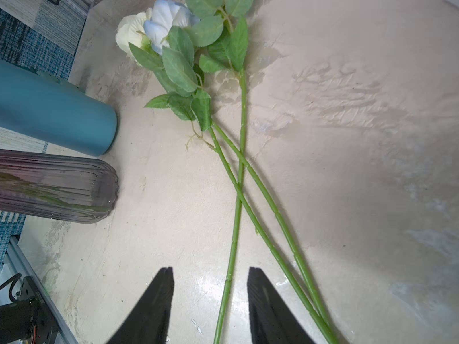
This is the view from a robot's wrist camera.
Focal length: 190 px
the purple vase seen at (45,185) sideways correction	Left by 0.23 m
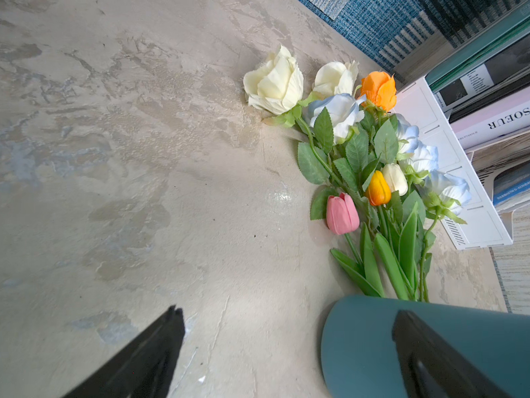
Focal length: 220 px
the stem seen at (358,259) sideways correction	Right by 0.08 m
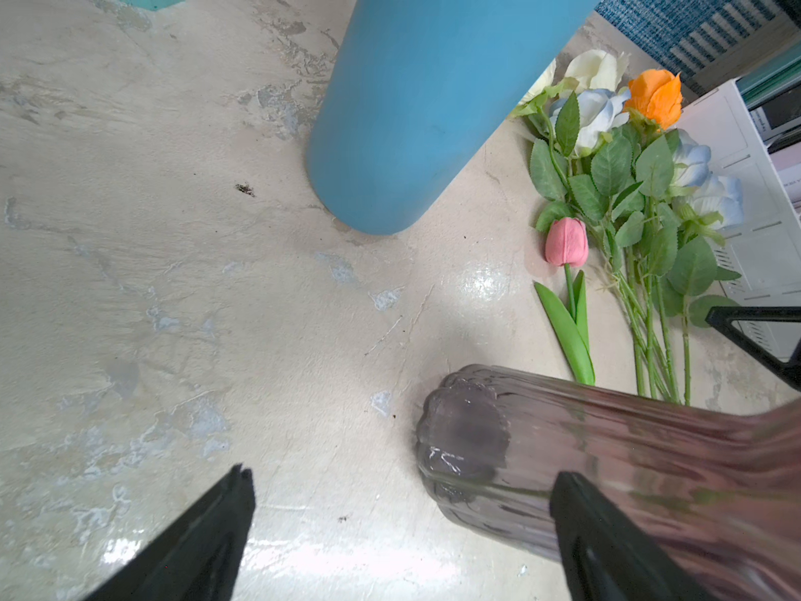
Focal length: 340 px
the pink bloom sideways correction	Right by 0.15 m
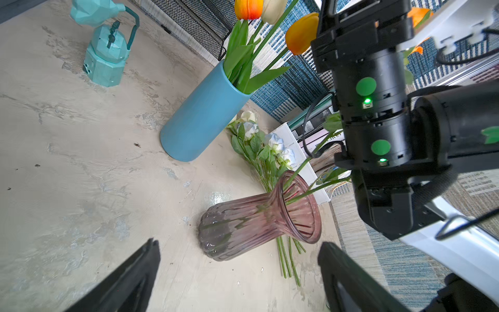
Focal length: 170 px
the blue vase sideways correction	Left by 0.04 m
